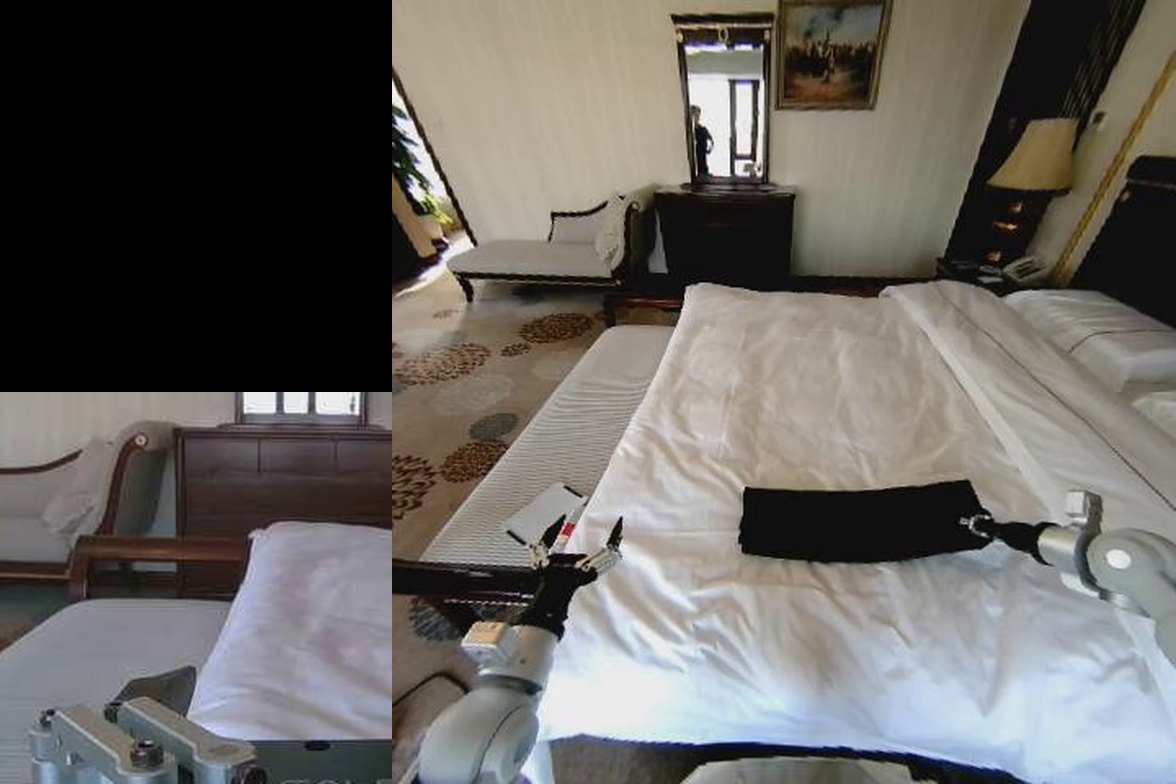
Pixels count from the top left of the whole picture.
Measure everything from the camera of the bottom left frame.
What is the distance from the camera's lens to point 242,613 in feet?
3.37

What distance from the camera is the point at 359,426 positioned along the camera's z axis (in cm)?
342.3

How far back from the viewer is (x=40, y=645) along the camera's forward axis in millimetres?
1418

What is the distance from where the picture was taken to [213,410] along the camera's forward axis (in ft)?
11.95

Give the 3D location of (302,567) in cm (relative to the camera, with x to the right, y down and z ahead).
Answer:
(19.6, -3.8, 125.1)

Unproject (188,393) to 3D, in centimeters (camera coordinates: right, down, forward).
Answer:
(-3.4, -103.8, 364.6)

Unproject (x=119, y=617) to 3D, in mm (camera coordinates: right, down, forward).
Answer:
(-162, 63, 1586)

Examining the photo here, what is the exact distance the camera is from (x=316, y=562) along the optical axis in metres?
1.29

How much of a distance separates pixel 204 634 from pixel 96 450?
2.31m

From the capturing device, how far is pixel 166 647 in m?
1.38

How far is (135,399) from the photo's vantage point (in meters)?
3.71

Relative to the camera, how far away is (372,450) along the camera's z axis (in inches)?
120.93

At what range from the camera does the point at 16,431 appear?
3.87 metres

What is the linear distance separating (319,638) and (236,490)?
8.101 ft

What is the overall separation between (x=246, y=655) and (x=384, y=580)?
0.39 m
